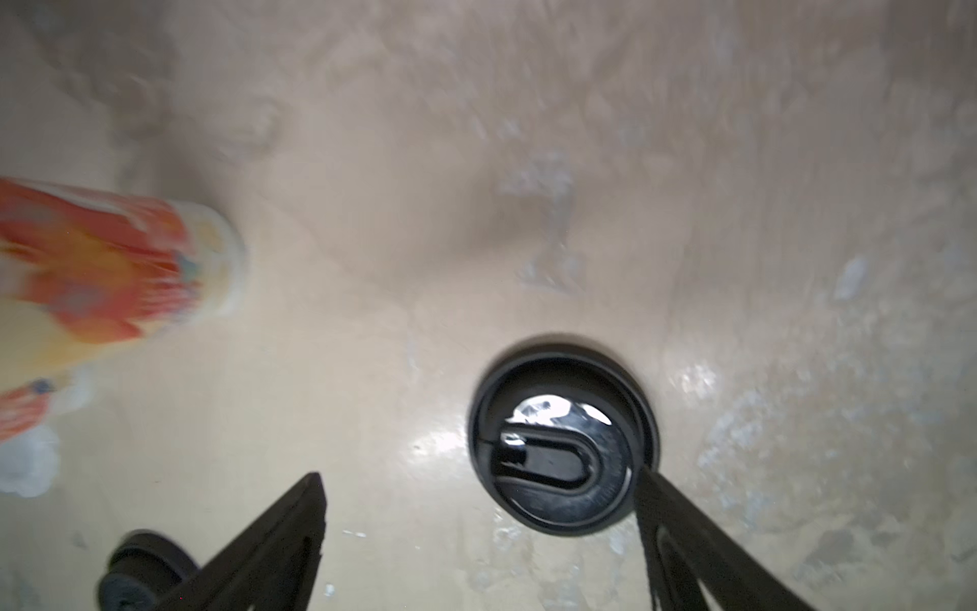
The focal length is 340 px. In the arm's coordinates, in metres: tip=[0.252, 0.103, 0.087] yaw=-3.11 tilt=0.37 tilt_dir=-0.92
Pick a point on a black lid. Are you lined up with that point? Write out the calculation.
Black lid: at (561, 423)
Spot straight below the gripper: (514, 398)
Gap right in the image: about 0.022 m
Gap up in the image: about -0.008 m
Image right, in the arm's axes = (cos(yaw), sin(yaw)) = (cos(-3.11), sin(-3.11)) = (-1.000, -0.032)
Image up, in the arm's axes = (-sin(yaw), cos(yaw)) = (0.032, -1.000)
Move = gap right * image right + gap up * image up = 0.022 * (-1.000, -0.032) + (-0.008) * (0.032, -1.000) = (-0.022, 0.007) m
New position = tip + move = (0.252, 0.103) + (-0.022, 0.007) = (0.230, 0.110) m
Length of the move = sqrt((-0.022)^2 + 0.007^2) = 0.023 m
Lined up (within 0.02 m)? 0.023 >= 0.02, so no
